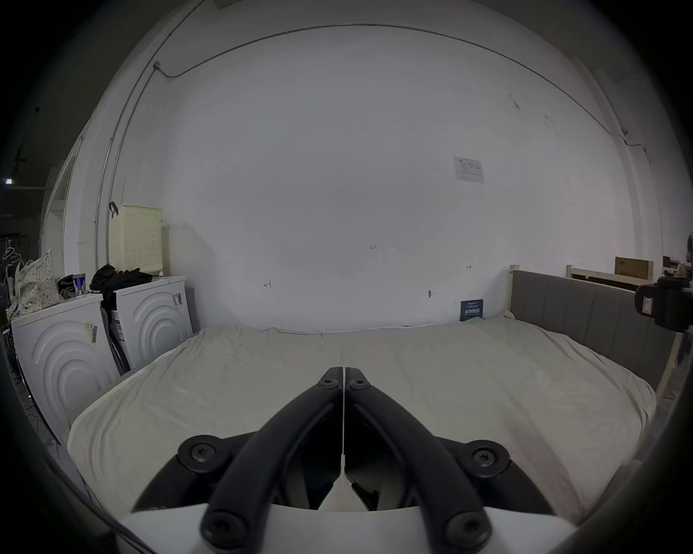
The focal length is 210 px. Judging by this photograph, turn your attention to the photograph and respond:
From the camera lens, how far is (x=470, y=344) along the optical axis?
80.4 cm

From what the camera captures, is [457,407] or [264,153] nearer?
[457,407]

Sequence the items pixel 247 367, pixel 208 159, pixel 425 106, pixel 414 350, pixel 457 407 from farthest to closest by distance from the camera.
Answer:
pixel 208 159, pixel 425 106, pixel 414 350, pixel 247 367, pixel 457 407

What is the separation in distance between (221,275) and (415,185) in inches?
53.59

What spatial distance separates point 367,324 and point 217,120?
1.878m

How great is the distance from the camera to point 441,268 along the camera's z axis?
1161 mm

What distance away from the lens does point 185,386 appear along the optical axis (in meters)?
0.509

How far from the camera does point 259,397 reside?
532mm

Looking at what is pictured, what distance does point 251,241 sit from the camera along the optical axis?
1180 mm

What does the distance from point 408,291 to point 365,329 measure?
0.335 meters

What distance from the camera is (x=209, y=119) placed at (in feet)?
3.491

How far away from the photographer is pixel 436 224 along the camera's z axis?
1131 mm

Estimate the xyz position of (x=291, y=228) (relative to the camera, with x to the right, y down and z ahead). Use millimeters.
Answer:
(-324, -291, 1163)

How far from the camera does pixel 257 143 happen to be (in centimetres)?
109.4

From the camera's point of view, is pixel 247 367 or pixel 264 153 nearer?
pixel 247 367

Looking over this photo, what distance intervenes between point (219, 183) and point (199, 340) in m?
1.019

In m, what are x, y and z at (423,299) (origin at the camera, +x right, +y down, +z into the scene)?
(0.464, 0.130, 1.185)

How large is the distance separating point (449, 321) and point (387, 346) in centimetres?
55.2

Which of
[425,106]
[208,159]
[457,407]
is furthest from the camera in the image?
[208,159]

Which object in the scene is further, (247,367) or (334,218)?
(334,218)

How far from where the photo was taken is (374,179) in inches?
43.72

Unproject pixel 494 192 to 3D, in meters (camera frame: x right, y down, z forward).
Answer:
(1.003, -0.582, 1.083)

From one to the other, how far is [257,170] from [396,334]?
4.261 ft
